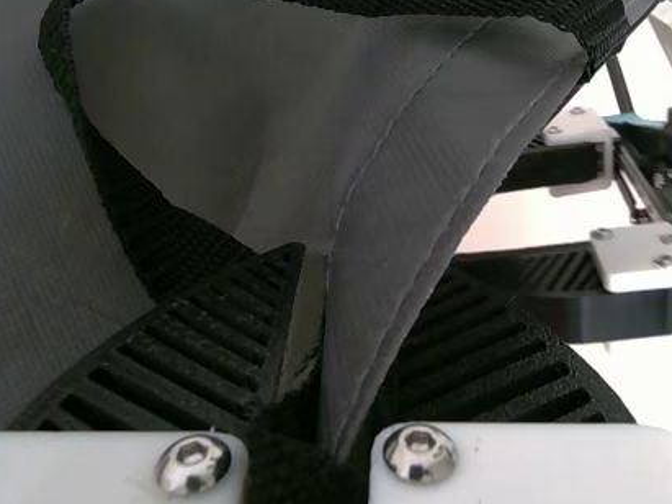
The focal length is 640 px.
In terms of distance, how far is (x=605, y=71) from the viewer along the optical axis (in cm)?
48.4

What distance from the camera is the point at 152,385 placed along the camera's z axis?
0.091m

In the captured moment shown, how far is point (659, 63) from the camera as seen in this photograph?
517 millimetres

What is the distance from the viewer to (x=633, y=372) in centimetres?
44.1

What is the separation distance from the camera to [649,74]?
508 mm
